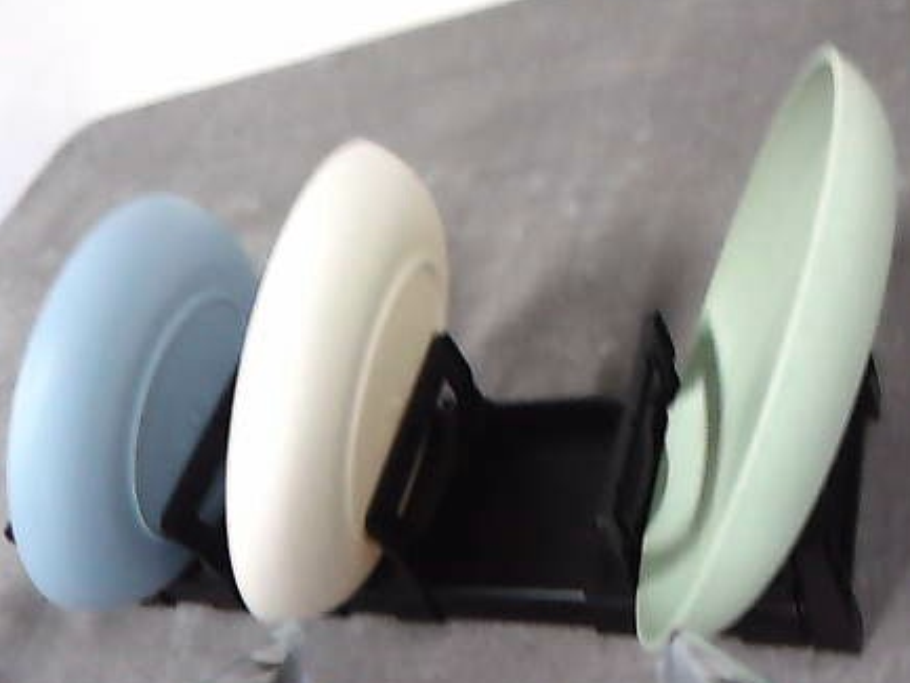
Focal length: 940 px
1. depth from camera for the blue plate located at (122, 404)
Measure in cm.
39 cm
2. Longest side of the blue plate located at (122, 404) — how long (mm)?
183 mm
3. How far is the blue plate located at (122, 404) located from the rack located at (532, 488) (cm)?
18 cm
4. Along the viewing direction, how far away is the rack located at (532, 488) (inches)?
18 in
